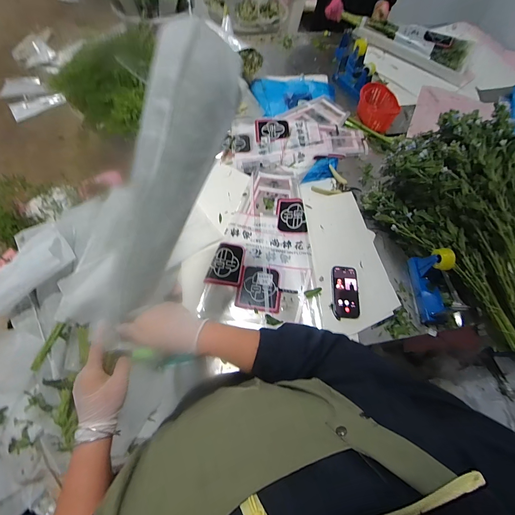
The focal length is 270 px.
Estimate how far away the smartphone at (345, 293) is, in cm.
77.7
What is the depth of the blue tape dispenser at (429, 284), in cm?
73.6
